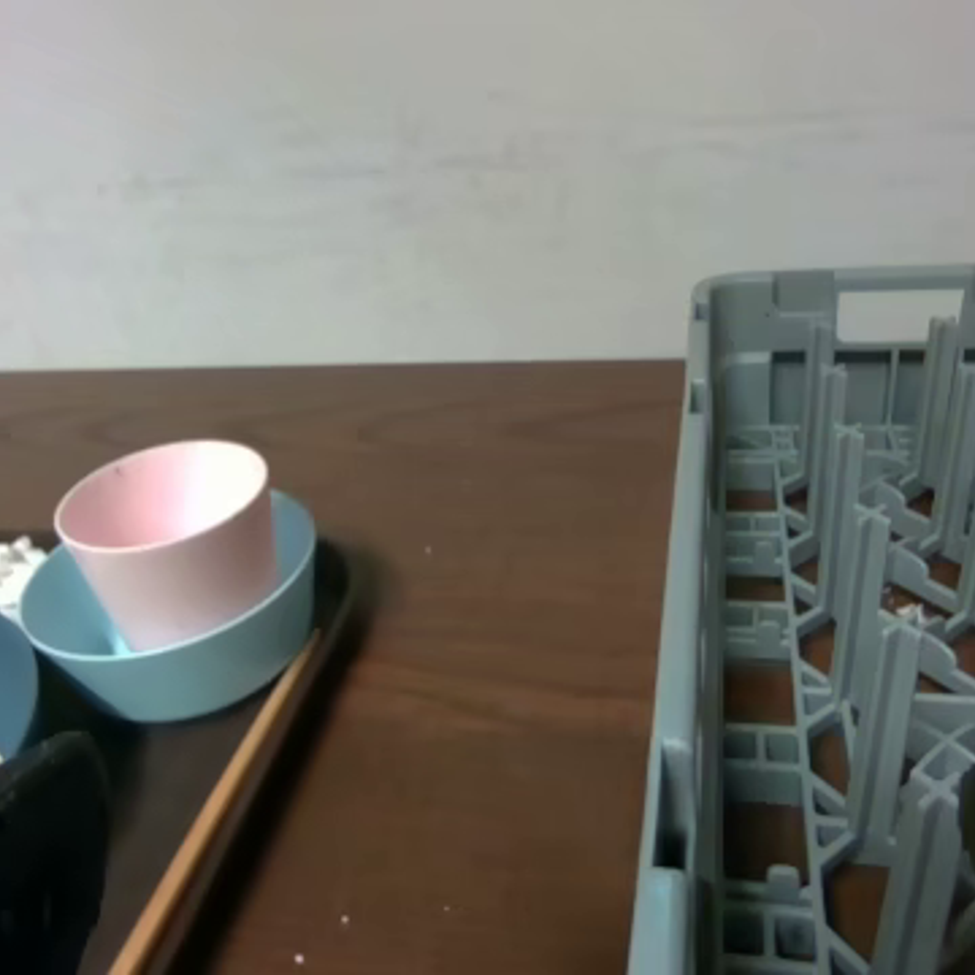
How far to the left or right of where the gripper is pointing is the light-blue bowl near (171, 681)?
0.130 m left to line up with the light-blue bowl near (171, 681).
is the gripper right of the brown tray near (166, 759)
Return a boolean.
true
i need the depth for the light-blue bowl near (171, 681)
About 0.321 m from the camera.
How far off is the brown tray from whoever took this picture?
It's 0.325 m away.
